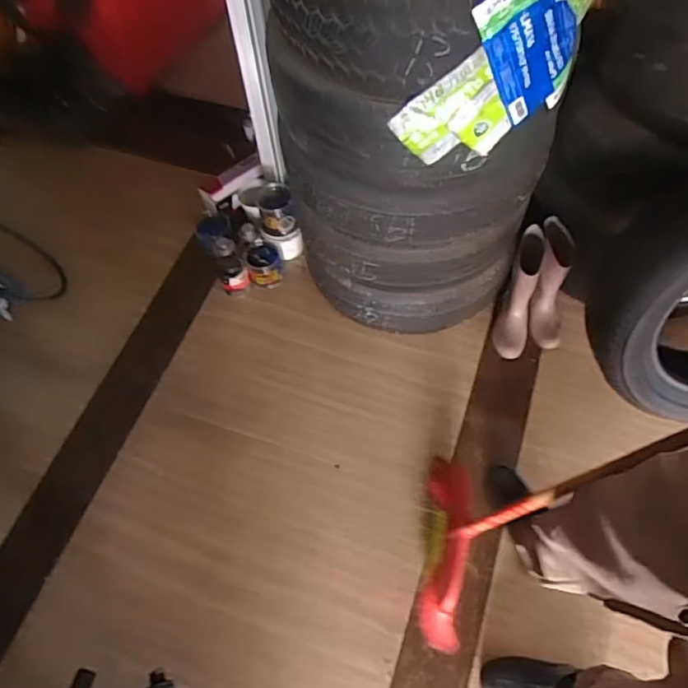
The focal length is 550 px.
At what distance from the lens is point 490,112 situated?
890mm

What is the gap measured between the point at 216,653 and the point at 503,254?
109.4cm

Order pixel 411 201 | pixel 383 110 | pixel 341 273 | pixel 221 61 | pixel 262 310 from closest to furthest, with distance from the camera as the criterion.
pixel 383 110, pixel 411 201, pixel 341 273, pixel 262 310, pixel 221 61

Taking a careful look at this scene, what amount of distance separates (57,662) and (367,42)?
1277 mm

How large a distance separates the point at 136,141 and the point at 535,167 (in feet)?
4.60

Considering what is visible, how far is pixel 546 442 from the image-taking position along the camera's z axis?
4.408 ft

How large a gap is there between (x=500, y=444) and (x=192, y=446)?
2.541 ft

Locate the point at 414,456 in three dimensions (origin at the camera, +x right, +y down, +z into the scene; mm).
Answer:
(175, 279, 1364)

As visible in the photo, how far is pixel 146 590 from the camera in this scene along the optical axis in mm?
1202

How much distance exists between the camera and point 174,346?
1.50 meters

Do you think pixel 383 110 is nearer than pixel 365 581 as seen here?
Yes

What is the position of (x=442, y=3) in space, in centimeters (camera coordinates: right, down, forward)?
(13.2, -45.7, 73.6)

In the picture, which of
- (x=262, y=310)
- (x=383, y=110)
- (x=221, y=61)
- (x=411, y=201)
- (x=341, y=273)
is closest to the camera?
(x=383, y=110)

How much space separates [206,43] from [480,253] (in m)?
1.22

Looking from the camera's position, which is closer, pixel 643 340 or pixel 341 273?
pixel 643 340

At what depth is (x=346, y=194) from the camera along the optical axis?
1062 mm

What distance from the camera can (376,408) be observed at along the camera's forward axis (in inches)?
56.04

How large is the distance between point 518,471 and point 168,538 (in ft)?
2.72

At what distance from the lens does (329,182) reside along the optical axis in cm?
105.9

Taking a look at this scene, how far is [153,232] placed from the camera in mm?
1674

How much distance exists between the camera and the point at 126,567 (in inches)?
48.43

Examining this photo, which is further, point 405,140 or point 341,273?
point 341,273

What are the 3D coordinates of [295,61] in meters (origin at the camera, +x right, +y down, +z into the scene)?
(-0.078, -0.460, 0.892)
